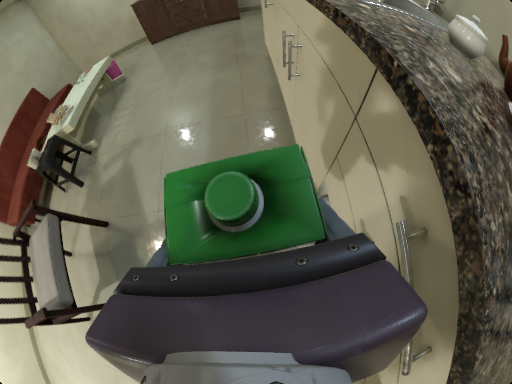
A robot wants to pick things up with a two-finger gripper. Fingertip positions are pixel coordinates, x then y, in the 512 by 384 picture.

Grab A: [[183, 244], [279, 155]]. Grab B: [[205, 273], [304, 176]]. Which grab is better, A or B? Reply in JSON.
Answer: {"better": "A", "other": "slips"}

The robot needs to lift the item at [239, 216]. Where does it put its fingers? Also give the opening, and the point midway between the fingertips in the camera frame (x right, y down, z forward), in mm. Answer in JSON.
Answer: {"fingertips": [[199, 229], [270, 175]], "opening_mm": 48, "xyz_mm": [-11, 6, 100]}

